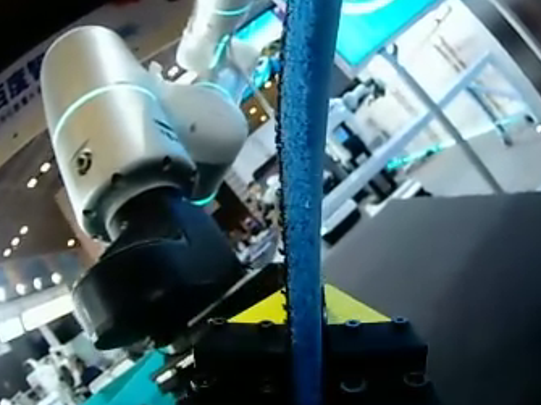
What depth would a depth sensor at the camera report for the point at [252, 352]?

I'd estimate 0.08 m.

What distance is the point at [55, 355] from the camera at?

I'd say 4.35 m.

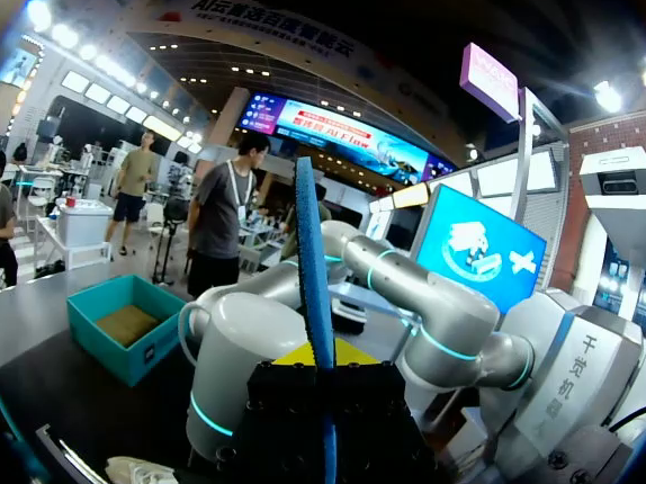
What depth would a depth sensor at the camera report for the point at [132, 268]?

I'd estimate 2.33 m.

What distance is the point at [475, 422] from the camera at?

I'd say 0.69 m.

